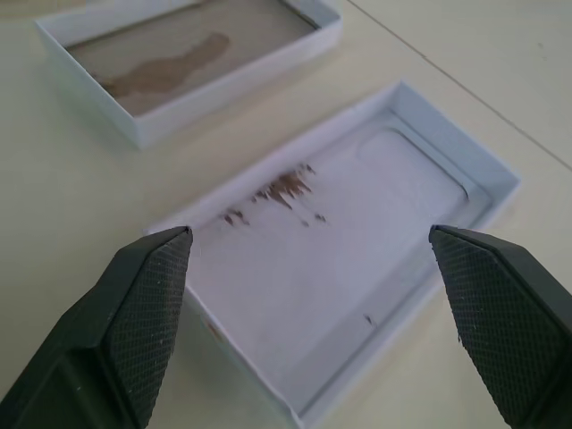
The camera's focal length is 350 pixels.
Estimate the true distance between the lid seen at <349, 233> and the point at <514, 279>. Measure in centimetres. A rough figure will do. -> 14
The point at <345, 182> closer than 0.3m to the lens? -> yes
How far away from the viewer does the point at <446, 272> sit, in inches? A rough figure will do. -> 4
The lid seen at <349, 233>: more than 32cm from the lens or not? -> no
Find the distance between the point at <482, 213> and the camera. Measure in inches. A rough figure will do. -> 9
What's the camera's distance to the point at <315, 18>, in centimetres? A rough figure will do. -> 30
